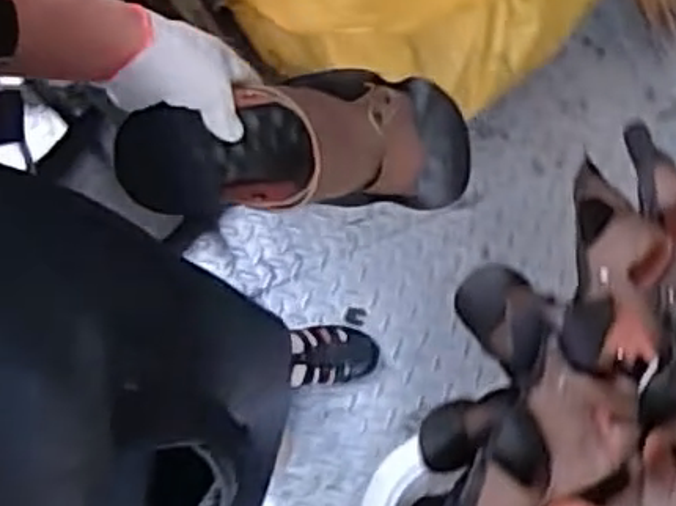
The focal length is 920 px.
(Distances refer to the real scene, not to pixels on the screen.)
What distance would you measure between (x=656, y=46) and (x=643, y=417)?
78.6 cm

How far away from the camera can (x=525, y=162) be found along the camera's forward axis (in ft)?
4.663

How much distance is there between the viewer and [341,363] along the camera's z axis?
1332mm

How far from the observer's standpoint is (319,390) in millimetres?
1347

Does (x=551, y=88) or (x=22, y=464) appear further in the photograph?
(x=551, y=88)

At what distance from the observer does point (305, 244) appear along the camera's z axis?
1.433 meters

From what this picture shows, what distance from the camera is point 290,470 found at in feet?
4.396

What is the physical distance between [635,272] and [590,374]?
0.369 ft

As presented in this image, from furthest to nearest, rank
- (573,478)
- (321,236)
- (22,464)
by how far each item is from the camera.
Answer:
(321,236)
(573,478)
(22,464)

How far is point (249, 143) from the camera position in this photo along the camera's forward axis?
0.690m

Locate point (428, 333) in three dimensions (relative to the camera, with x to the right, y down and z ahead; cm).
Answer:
(13.4, 11.9, 137.1)

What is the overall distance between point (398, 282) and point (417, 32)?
0.388 m

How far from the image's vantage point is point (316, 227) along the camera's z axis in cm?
143.6

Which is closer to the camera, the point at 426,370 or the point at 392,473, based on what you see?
the point at 392,473

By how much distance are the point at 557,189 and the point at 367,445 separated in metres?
0.475

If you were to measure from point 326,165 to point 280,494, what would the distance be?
77.7 cm

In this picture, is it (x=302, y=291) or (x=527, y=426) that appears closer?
(x=527, y=426)

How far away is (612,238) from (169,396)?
56.7 centimetres

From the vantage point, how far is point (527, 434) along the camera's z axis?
2.887 ft

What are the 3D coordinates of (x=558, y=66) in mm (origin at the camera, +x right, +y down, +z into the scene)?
(373, -315, 1522)

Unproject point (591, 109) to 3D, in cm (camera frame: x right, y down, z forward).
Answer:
(41.9, -23.8, 148.7)

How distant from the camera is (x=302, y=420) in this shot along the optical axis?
135.6 centimetres

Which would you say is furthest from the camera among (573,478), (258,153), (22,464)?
(573,478)
